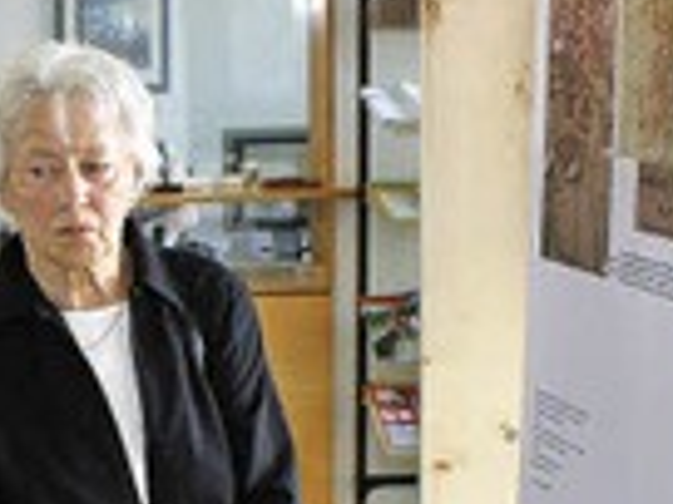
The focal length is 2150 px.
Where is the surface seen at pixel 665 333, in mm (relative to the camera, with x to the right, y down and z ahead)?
(288, 72, 1980)

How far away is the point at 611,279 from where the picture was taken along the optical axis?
6.87 feet

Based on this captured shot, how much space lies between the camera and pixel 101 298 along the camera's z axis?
8.26ft

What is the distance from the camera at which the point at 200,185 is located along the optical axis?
668 cm

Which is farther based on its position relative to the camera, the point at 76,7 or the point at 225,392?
the point at 76,7

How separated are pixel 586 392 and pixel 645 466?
0.15 m

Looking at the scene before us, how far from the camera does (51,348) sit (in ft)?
7.97

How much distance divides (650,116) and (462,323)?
24.4 inches

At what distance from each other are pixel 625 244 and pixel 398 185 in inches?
180

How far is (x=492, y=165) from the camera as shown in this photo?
8.25 feet

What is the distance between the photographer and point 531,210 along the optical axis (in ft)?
7.61

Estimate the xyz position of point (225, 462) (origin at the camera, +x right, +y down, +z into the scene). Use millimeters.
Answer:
(-130, 242, 2486)

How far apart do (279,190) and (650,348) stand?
4647mm

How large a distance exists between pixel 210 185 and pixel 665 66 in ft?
15.6

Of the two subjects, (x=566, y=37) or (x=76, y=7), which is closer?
(x=566, y=37)

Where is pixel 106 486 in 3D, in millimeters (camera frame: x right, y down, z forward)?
(-259, 265, 2416)

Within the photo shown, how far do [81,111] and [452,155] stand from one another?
0.44 m

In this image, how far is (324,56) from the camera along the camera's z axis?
665 cm

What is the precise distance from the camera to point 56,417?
2.41 metres

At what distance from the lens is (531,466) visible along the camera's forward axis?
92.1 inches
